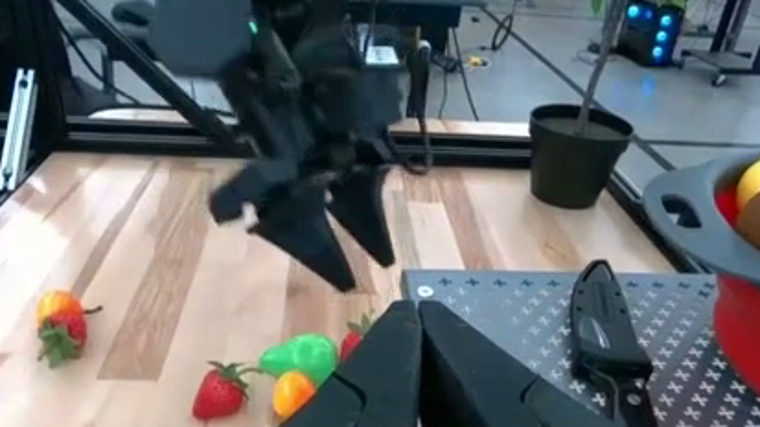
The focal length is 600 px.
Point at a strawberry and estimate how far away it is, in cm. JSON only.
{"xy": [219, 398], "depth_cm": 40.7}
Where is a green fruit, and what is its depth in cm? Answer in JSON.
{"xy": [306, 356], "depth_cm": 45.0}
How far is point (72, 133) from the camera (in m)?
0.792
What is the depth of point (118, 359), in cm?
46.0
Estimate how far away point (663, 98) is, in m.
3.975
